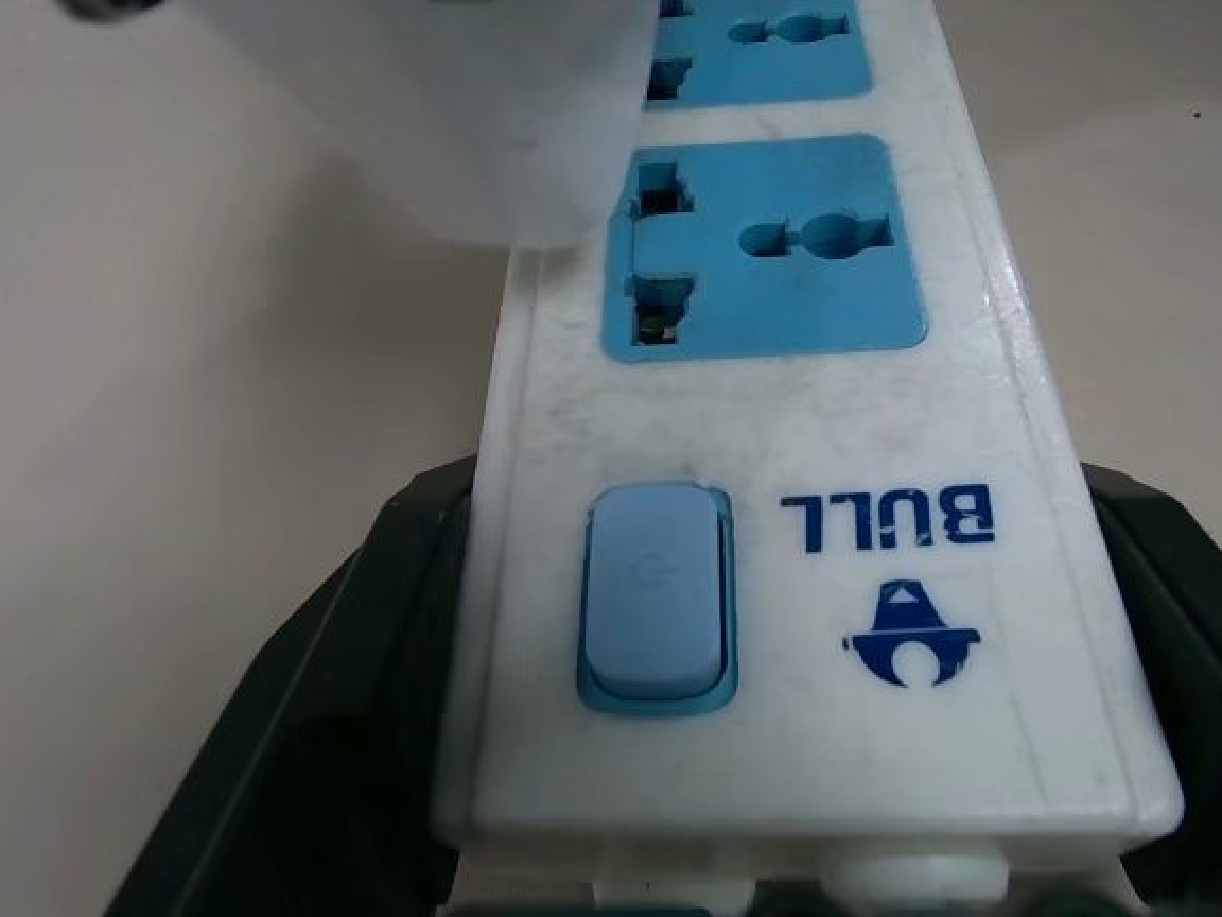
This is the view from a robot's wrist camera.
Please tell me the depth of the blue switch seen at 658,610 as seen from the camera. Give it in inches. About 2.6in.
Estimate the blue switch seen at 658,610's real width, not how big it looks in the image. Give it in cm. About 1.2cm.
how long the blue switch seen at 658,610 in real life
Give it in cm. About 1.9cm.
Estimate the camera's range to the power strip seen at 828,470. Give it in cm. About 7.4cm.
